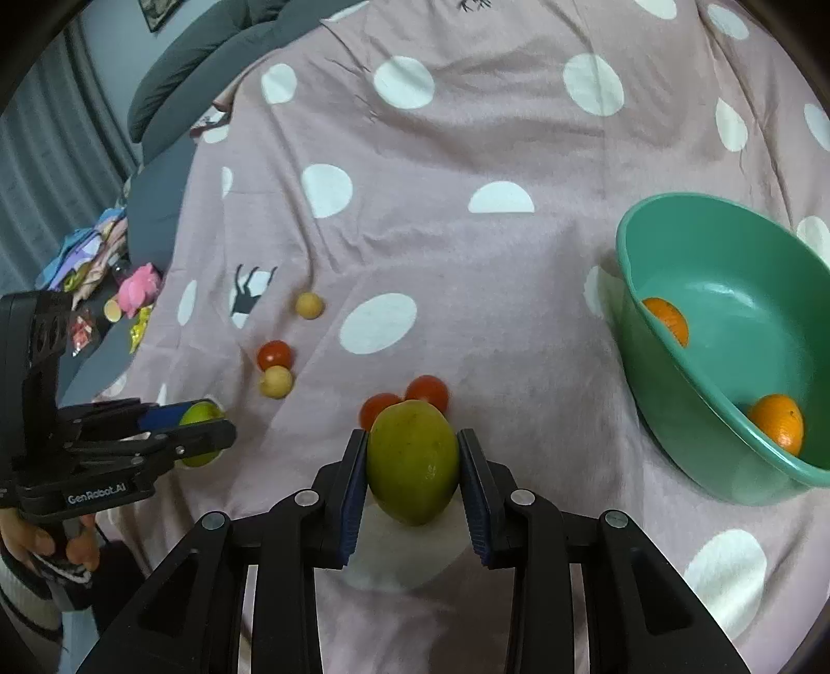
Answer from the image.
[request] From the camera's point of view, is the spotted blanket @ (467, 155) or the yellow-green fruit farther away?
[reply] the spotted blanket
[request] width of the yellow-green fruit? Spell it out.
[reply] three centimetres
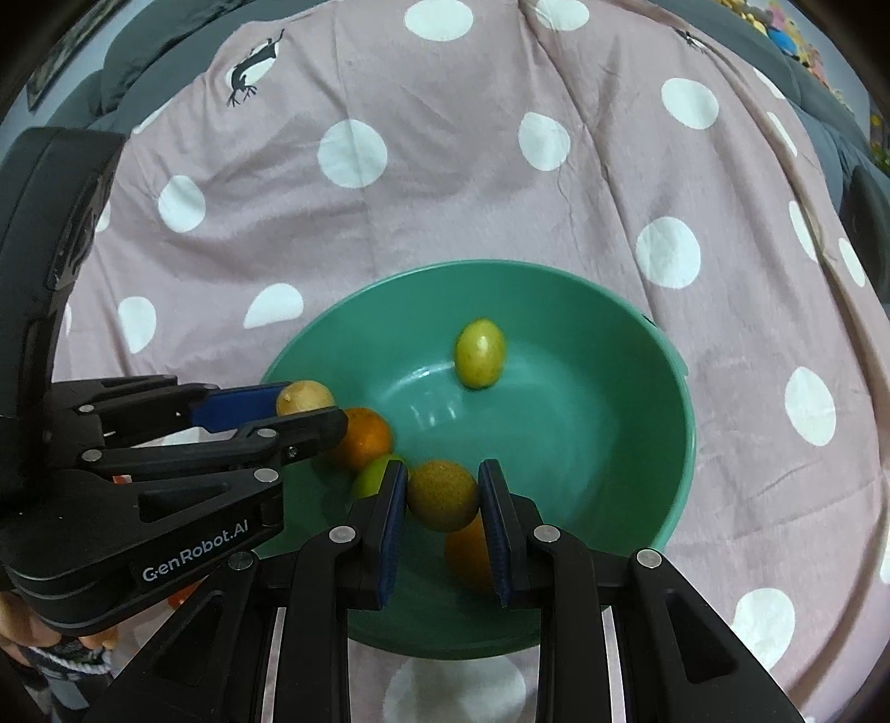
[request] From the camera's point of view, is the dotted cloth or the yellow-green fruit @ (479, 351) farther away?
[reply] the dotted cloth
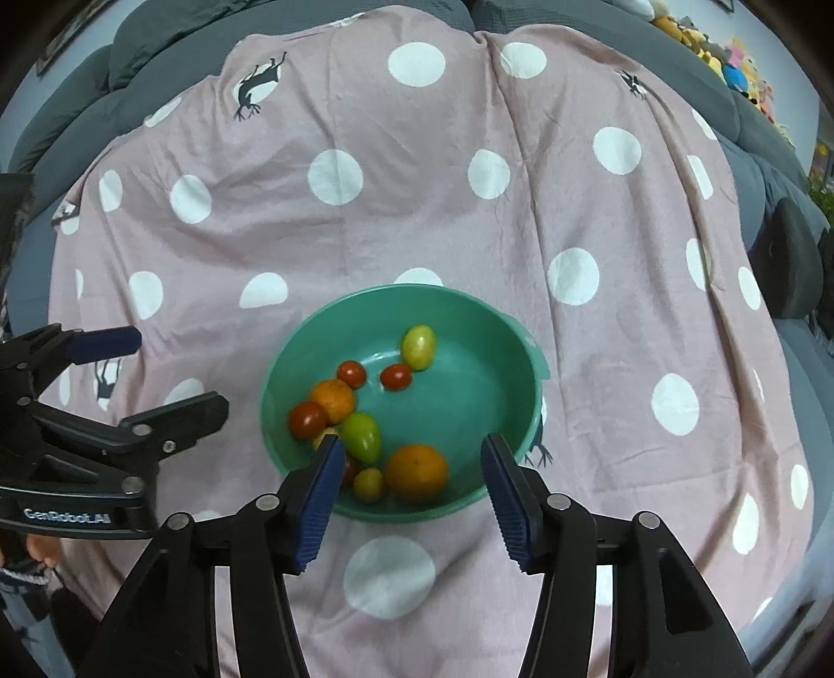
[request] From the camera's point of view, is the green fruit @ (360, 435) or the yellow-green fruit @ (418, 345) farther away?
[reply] the yellow-green fruit
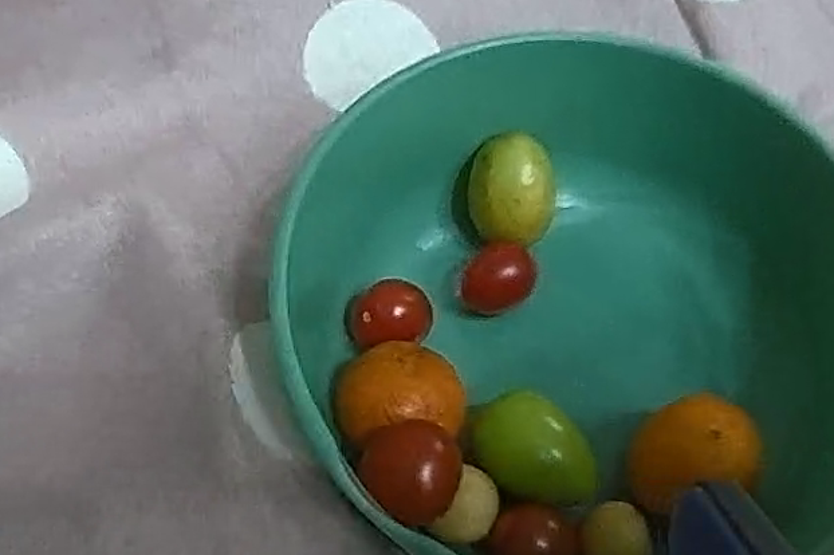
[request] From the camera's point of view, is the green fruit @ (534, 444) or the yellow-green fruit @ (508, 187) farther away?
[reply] the yellow-green fruit
